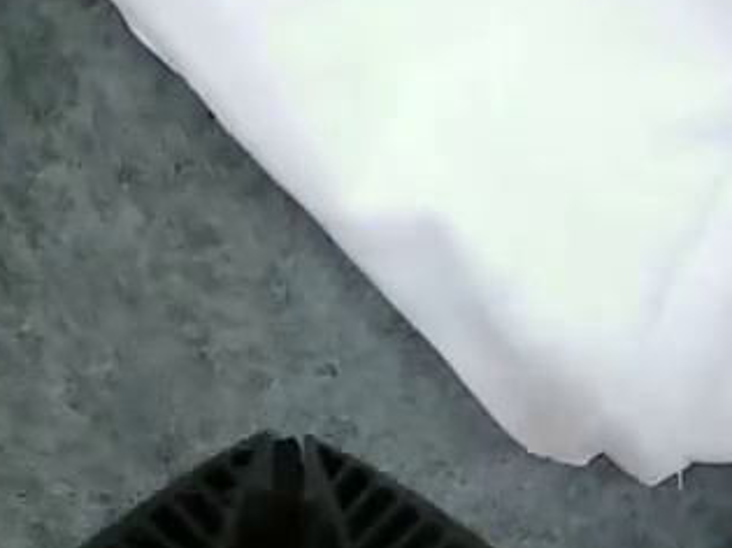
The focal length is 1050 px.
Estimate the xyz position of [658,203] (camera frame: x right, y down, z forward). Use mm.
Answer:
(51, -12, 186)

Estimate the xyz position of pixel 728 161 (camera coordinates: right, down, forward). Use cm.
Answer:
(6.3, -1.9, 18.4)

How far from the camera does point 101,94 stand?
196 millimetres

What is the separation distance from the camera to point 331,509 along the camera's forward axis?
11.7 centimetres

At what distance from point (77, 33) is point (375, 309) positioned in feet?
0.248

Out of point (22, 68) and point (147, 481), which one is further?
point (147, 481)

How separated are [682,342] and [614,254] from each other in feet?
0.066

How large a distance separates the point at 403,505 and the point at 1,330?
12.8 centimetres

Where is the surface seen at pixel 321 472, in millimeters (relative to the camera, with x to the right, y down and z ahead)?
(-5, 24, 126)

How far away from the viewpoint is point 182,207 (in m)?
0.204

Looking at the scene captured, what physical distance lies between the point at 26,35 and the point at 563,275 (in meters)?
0.105

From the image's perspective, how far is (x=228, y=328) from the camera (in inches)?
8.42

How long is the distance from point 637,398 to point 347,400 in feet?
0.200

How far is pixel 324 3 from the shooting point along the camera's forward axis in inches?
7.06

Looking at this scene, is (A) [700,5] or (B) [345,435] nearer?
(A) [700,5]

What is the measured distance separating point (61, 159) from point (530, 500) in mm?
121

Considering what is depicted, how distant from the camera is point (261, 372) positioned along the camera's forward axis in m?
0.218

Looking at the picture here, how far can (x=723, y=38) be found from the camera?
0.179 metres

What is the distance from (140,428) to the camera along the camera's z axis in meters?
0.225

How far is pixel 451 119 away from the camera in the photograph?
185 mm

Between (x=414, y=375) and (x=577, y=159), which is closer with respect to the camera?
(x=577, y=159)
